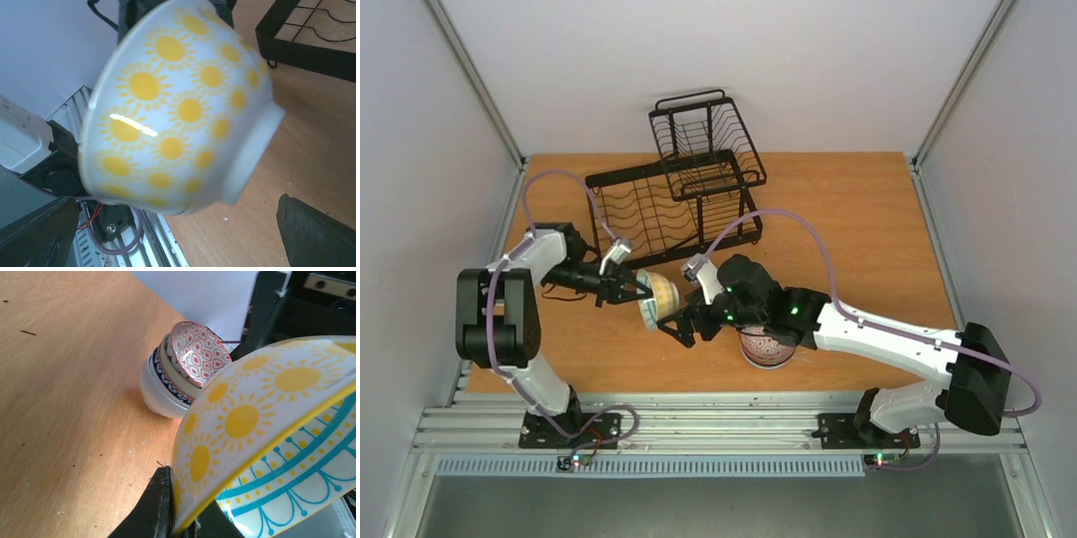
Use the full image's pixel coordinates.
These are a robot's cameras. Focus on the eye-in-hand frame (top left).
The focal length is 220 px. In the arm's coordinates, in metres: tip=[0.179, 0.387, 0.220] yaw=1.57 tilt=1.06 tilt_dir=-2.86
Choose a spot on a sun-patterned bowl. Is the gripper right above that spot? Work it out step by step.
Sun-patterned bowl: pixel (178, 106)
Where the gripper would land: (178, 209)
Error right in the picture ~ 0.017 m
Error up in the picture ~ 0.027 m
Picture right, in the arm's axes = (cos(yaw), sin(yaw)) = (cos(1.57), sin(1.57)) = (0.001, 1.000)
Picture up, in the arm's axes = (-sin(yaw), cos(yaw)) = (-1.000, 0.001)
Move = error right * picture right + error up * picture up = 0.017 * (0.001, 1.000) + 0.027 * (-1.000, 0.001) = (-0.027, 0.017) m
New position = tip + move = (0.179, 0.387) + (-0.027, 0.017) = (0.152, 0.404) m
Distance to move = sqrt((-0.027)**2 + 0.017**2) = 0.032 m
Lined up (within 0.02 m)? 0.032 >= 0.02, so no
